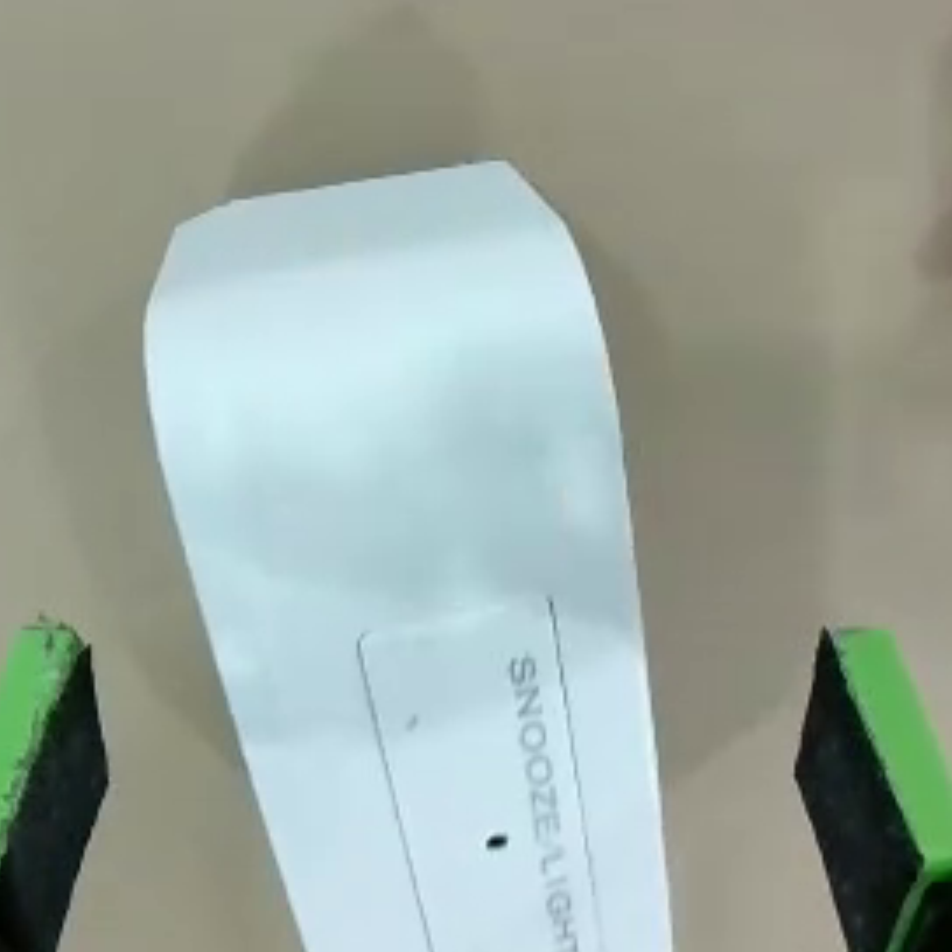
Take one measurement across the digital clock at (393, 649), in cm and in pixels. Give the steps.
True size ≈ 4.6 cm
Edges: (223, 677), (638, 611)
Apparent size = √((638 − 223)² + (677 − 611)²) = 420 px
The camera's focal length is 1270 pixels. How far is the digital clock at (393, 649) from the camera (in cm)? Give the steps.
Depth = focal length × true size ÷ apparent size = 1270 × 4.6 ÷ 420 = 13.9 cm
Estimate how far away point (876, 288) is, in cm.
19.9
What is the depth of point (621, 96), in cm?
18.7
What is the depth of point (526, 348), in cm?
12.9
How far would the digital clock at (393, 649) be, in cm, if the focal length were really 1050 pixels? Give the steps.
Depth = focal length × true size ÷ apparent size = 1050 × 4.6 ÷ 420 = 11.5 cm
